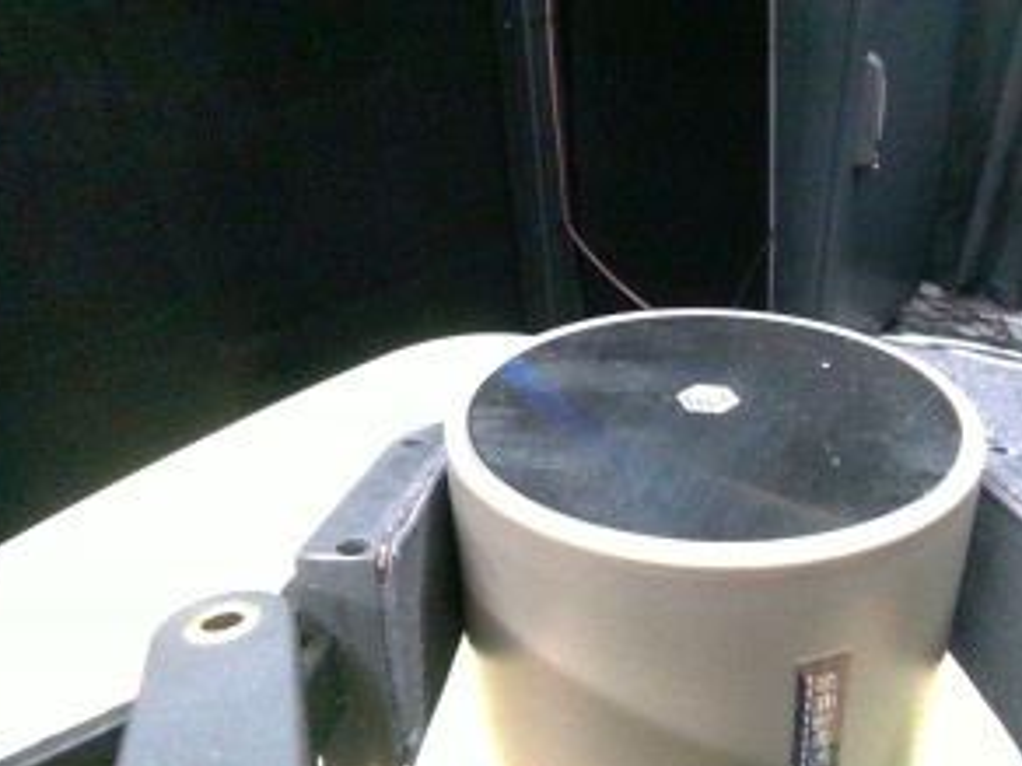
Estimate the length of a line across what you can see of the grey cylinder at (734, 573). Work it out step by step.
True size ≈ 5.1 cm
Edge pixels: (463, 573), (960, 573)
Size in the image = 960 − 463 = 497 px
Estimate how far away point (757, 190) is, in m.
1.286
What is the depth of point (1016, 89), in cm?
167.4
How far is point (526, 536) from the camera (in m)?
0.070
